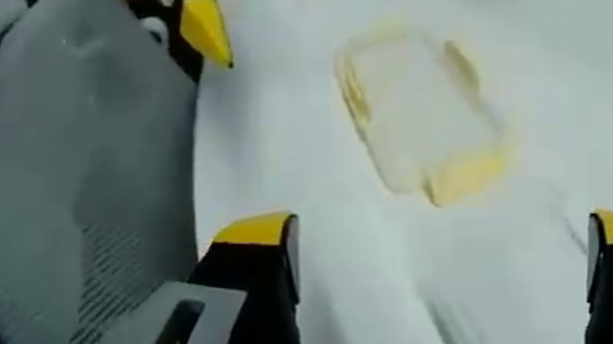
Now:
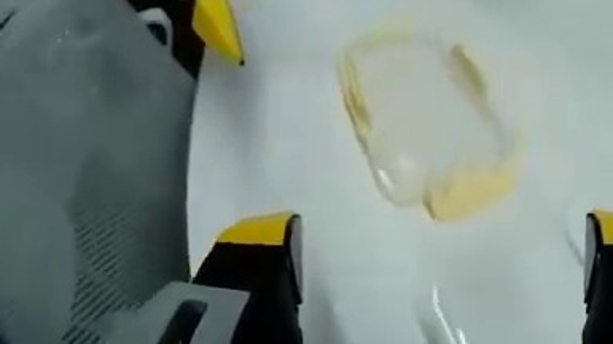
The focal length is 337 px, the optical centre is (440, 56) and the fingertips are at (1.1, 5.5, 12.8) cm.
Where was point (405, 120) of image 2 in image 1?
[401, 112]
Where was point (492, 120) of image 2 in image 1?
[485, 111]
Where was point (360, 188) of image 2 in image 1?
[361, 176]
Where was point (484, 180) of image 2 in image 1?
[480, 168]
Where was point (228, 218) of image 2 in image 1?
[225, 218]
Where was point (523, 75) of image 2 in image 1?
[514, 69]
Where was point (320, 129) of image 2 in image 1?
[320, 123]
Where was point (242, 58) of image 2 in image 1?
[232, 60]
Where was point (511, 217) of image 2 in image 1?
[508, 202]
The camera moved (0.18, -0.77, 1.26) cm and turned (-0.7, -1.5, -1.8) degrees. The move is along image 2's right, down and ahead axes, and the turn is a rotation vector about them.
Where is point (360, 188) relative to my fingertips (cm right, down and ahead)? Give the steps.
Same point in image 1: (361, 176)
Lens distortion: too large to triangulate
Estimated depth ≈ 21.3 cm
Right of the camera ≈ -5.5 cm
Down from the camera ≈ 9.0 cm
Offset = (right, down, depth) - fingertips = (-5.5, 9.0, 21.3) - (1.1, 5.5, 12.8) = (-6.6, 3.5, 8.5) cm
Would closing now pinch that exact spot? no
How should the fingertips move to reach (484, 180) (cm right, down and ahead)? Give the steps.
Same point in image 1: (480, 168)
Lens distortion: too large to triangulate
Estimated depth ≈ 22.9 cm
Right of the camera ≈ 3.2 cm
Down from the camera ≈ 8.9 cm
Offset = (right, down, depth) - fingertips = (3.2, 8.9, 22.9) - (1.1, 5.5, 12.8) = (2.1, 3.4, 10.1) cm
Would closing now pinch that exact spot? no
